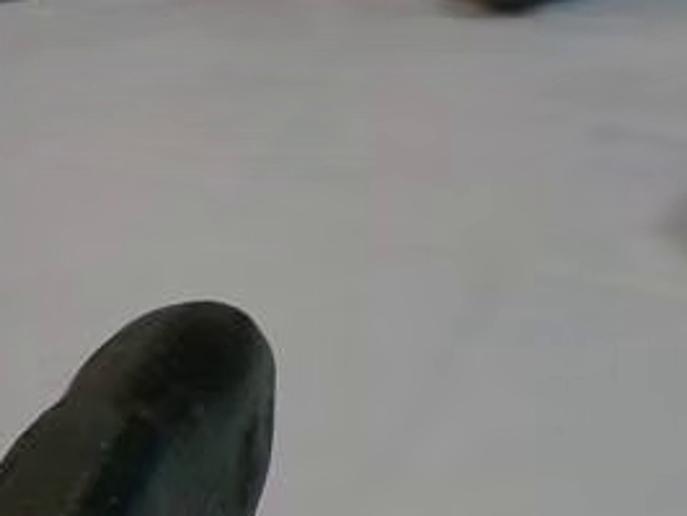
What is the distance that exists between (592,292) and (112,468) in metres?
0.226

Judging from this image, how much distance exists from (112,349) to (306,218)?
9.88 inches

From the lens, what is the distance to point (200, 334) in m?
0.093

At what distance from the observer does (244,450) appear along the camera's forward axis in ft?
0.309

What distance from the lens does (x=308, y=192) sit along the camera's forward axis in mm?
357

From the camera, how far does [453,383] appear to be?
25.5cm

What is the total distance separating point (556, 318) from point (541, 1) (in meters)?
0.278

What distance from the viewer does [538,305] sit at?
0.281 meters

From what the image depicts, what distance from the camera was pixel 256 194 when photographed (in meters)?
0.360

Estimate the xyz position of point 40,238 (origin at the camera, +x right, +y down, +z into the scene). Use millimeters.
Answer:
(-92, -6, 350)

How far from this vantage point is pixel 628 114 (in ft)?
1.262

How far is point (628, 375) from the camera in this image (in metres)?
0.248

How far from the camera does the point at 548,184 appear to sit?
1.127 feet

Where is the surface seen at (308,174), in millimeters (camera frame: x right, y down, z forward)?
(-11, -29, 370)

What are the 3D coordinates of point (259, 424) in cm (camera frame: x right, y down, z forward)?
(-0.8, 1.6, 10.1)
